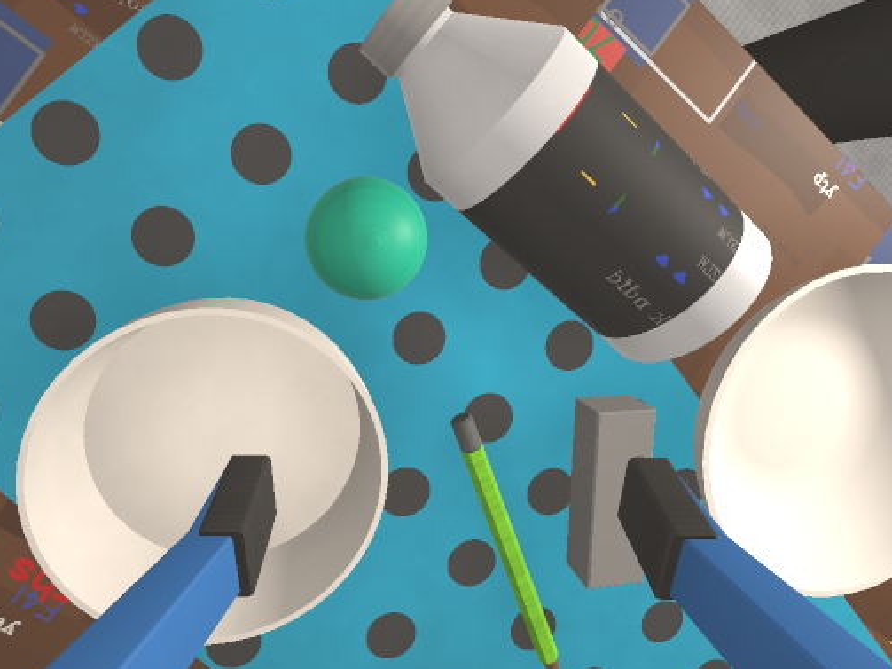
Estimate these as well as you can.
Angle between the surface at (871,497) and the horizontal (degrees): 45
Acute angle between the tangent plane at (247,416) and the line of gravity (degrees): 90
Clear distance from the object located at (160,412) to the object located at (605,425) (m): 0.09
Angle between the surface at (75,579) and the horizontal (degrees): 89
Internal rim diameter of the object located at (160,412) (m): 0.11
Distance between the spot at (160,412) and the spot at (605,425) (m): 0.17
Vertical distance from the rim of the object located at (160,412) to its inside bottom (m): 0.04
